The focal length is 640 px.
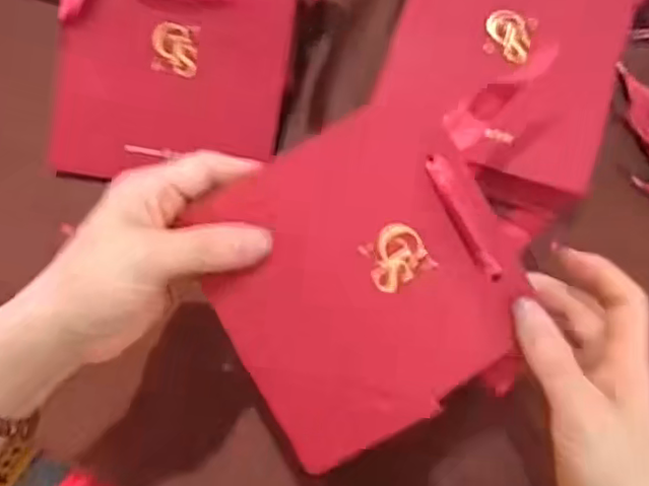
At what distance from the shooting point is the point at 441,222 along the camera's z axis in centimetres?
31.3

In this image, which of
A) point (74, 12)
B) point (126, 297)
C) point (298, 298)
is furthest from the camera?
point (74, 12)

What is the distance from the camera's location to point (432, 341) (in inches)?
12.32

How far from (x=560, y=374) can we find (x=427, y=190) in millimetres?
107

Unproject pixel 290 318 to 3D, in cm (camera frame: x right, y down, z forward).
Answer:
(-1.6, 3.5, 30.3)

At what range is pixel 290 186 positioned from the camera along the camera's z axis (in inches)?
12.05

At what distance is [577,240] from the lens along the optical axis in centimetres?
44.8

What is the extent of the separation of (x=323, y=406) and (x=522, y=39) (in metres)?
0.266

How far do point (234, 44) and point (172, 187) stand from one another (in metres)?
0.148

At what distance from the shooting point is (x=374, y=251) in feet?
1.011

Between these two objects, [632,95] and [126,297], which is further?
[632,95]

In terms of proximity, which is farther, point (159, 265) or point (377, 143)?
point (377, 143)

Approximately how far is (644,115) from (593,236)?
3.41 inches

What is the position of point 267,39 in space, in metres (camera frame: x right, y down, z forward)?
(-0.036, -0.128, 0.399)

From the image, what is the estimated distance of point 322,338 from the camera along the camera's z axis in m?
0.303

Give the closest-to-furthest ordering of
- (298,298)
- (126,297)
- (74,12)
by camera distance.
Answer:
(126,297), (298,298), (74,12)

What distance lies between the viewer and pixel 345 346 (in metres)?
0.303

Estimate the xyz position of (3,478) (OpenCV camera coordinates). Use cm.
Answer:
(-42.3, 31.0, 84.3)

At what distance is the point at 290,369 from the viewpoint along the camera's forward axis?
0.986 ft

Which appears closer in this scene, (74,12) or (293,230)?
(293,230)

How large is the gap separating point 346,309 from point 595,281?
0.124m

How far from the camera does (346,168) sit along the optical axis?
1.009ft

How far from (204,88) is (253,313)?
0.571 feet
